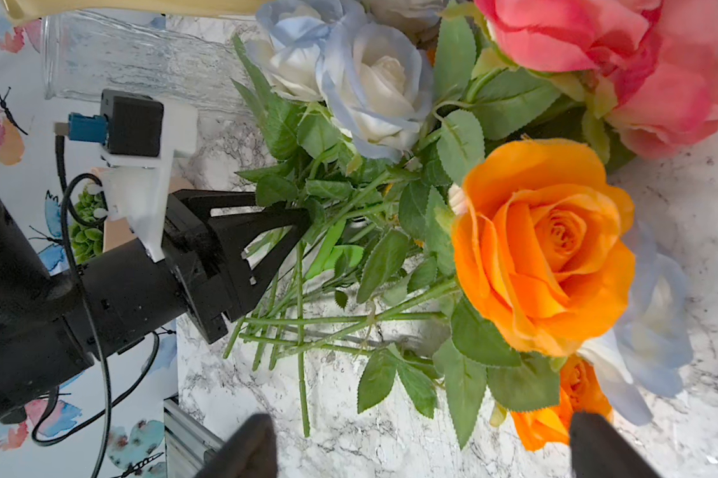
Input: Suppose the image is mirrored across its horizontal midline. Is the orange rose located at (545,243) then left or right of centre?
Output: right
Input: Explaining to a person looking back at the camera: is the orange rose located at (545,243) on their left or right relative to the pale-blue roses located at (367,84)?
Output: left
